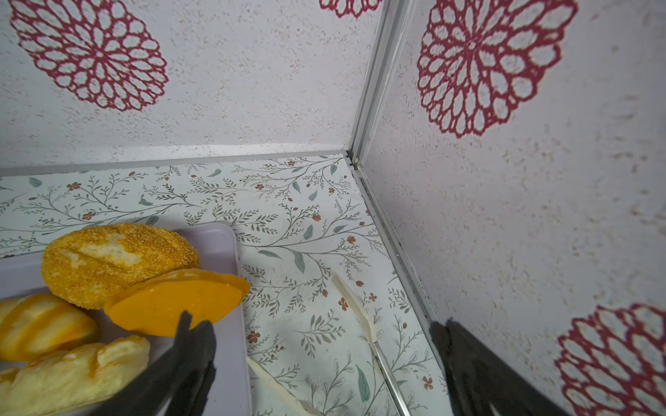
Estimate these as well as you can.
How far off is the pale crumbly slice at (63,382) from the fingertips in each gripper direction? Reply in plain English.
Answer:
It's 23.0 cm left, 13.3 cm down and 5.5 cm forward.
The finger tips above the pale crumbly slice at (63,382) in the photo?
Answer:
Yes.
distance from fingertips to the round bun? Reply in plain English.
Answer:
Roughly 31.3 cm.
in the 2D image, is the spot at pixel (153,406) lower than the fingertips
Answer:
Yes.
